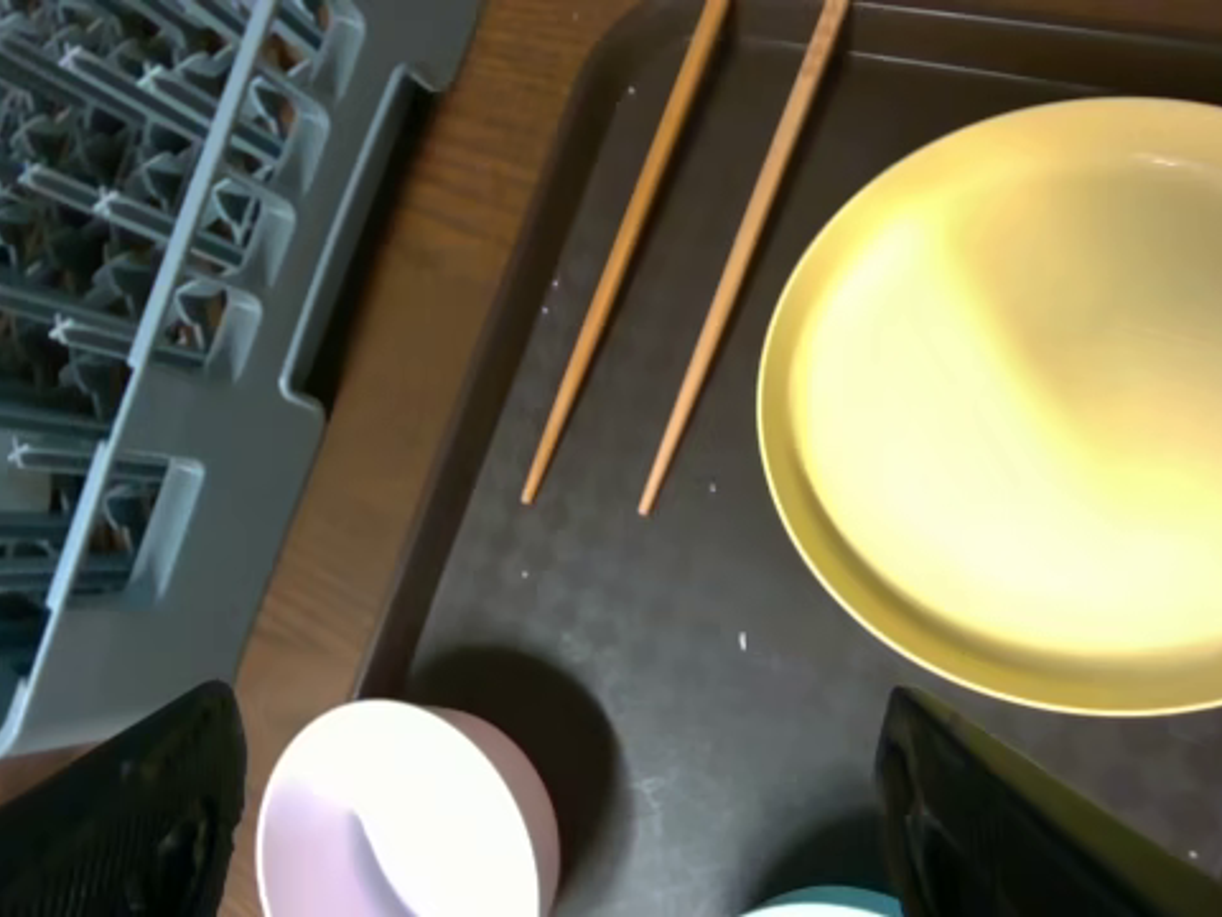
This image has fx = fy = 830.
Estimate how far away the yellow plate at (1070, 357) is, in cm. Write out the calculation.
Real size ≈ 18.4 cm
Edge pixels: (1065, 103), (1065, 709)
Size in the image = 709 − 103 = 606 px
Distance from the camera = focal length × real size ÷ size in the image = 830 × 18.4 ÷ 606 = 25.2 cm
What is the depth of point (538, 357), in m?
0.337
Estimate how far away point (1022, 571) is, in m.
0.260
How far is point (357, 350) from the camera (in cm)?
37.8
